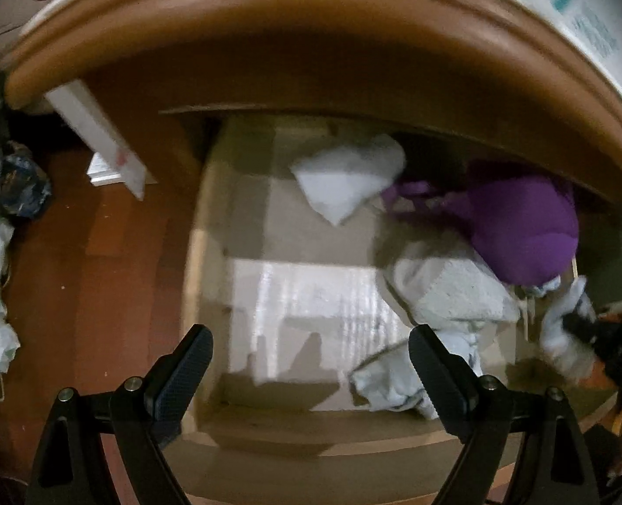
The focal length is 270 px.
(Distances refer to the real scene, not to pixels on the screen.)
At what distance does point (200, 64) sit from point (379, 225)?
0.207 meters

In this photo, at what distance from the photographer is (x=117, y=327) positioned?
1.444 ft

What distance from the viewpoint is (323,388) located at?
0.210 meters

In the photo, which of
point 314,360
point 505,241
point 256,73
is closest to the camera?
point 256,73

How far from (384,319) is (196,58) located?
23.0 cm

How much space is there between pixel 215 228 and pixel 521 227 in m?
0.225

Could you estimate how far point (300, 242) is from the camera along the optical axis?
0.241 metres

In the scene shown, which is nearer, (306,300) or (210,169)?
(210,169)

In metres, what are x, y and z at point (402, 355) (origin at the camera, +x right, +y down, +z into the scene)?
(0.074, 0.084, 0.198)

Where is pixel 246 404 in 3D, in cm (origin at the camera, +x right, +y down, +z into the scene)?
(-5.5, 13.1, 20.1)

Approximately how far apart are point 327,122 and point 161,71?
0.206 metres

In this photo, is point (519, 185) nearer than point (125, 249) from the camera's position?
Yes

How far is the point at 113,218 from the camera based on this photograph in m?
0.504

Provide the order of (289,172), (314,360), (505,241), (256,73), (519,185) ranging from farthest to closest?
(289,172) > (314,360) > (505,241) > (519,185) > (256,73)

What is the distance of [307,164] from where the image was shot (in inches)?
8.75

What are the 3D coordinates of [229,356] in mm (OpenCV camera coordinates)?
(-69, 89, 210)

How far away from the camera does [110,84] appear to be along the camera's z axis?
80 mm

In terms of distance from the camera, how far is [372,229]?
0.814ft

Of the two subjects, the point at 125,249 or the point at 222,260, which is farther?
the point at 125,249

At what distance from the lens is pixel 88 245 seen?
0.482 metres

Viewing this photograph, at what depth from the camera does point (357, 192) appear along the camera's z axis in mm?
223

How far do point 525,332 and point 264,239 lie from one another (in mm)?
309

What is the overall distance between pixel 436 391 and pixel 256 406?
175 mm
